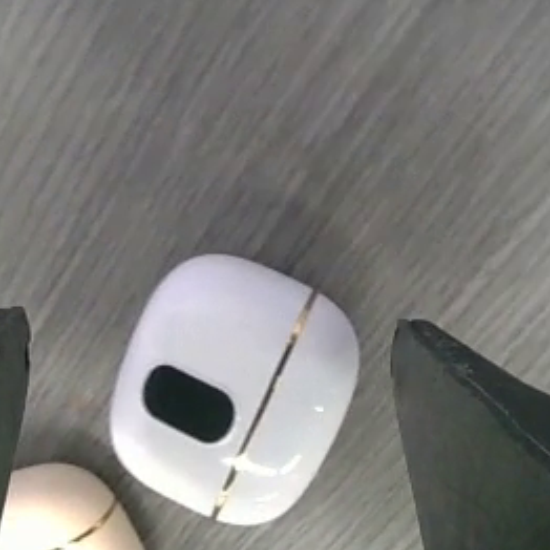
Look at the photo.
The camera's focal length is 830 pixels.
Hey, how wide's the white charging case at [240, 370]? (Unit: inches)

Around 1.7 inches.

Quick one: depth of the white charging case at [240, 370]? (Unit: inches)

Around 6.1 inches.

